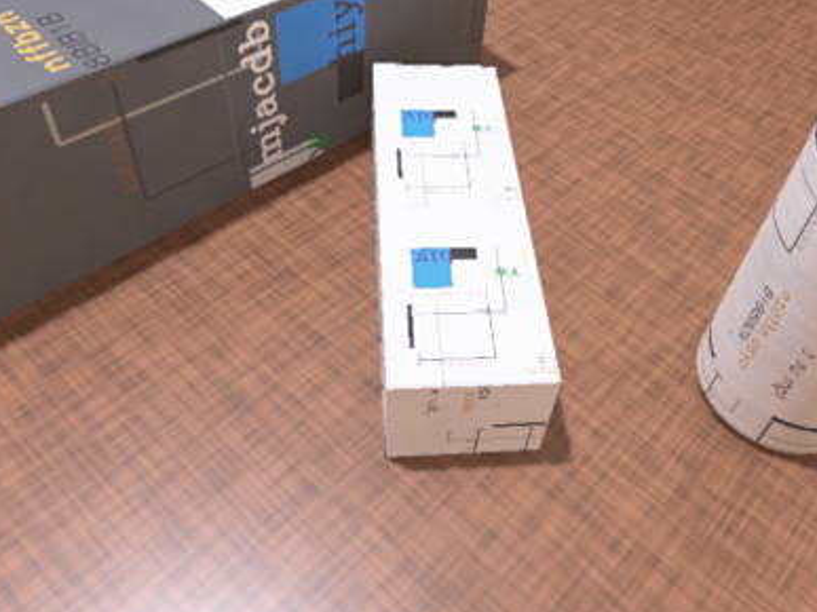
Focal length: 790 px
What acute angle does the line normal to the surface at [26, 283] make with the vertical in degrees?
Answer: about 90°
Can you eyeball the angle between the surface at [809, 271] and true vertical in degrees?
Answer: about 0°
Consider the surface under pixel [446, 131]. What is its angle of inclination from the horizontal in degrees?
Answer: about 0°
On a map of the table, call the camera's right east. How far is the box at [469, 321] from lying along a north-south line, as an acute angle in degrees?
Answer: about 6°
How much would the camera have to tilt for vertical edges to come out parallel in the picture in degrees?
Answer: about 52°
